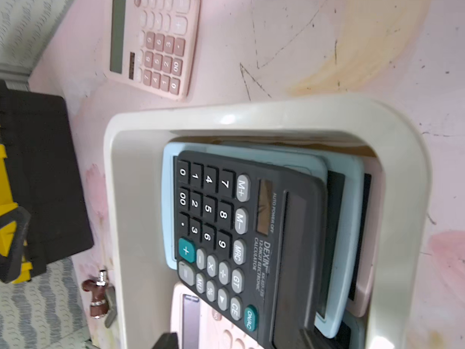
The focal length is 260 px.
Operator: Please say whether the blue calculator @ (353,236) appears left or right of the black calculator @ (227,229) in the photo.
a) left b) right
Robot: b) right
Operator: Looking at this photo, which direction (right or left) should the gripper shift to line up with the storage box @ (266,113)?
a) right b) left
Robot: a) right
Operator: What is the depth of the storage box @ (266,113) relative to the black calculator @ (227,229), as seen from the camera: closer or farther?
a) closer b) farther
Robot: a) closer
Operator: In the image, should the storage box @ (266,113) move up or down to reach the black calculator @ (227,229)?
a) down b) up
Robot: a) down
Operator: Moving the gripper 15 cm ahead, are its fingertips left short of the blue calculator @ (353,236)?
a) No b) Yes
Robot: a) No
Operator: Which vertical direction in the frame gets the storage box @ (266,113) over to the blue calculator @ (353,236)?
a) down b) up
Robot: a) down
